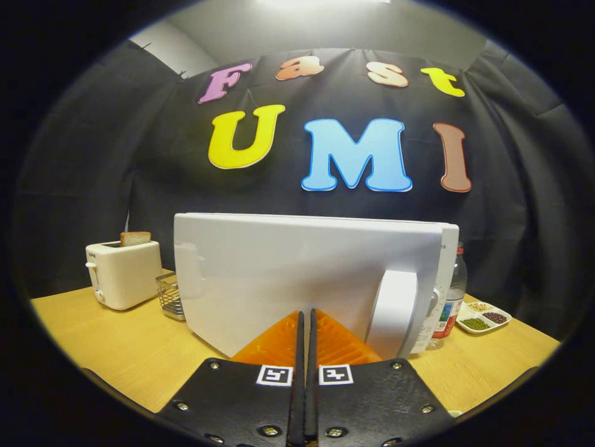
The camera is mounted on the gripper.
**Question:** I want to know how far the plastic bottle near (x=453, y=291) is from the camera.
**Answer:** roughly 21.6cm

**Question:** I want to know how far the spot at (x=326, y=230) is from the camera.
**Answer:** roughly 13.9cm

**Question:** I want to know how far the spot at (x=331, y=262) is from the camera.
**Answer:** roughly 13.7cm

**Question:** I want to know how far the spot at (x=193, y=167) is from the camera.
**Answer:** roughly 68.9cm

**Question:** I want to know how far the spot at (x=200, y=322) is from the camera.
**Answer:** roughly 24.2cm

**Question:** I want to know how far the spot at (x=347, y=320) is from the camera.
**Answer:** roughly 12.9cm

